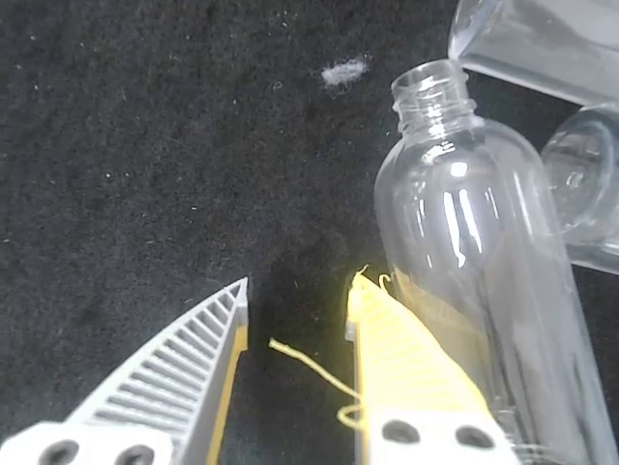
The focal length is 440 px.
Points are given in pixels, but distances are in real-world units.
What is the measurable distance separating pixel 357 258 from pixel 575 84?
0.09 metres

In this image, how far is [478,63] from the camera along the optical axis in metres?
0.14

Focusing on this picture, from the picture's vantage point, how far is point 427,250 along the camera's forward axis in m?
0.12

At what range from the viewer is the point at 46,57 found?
0.506 ft

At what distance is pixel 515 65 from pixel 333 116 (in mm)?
61

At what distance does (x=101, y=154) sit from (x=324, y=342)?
10.0cm

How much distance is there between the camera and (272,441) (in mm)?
148

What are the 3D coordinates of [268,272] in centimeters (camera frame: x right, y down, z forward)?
(-1.0, 1.5, 15.0)

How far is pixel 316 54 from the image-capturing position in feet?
0.50

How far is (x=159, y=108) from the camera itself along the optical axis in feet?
0.50

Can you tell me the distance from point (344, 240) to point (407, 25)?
3.01 inches

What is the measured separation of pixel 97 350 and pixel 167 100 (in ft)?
0.29

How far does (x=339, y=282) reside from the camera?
14.9cm

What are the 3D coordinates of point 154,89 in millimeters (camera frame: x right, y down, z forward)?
(-50, -48, 153)

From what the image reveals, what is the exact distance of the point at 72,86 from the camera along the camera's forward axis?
0.504 feet

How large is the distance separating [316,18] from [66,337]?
13.9 cm

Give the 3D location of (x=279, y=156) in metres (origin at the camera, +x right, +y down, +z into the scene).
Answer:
(-0.007, -0.024, 0.151)

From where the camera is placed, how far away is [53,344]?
0.495 feet
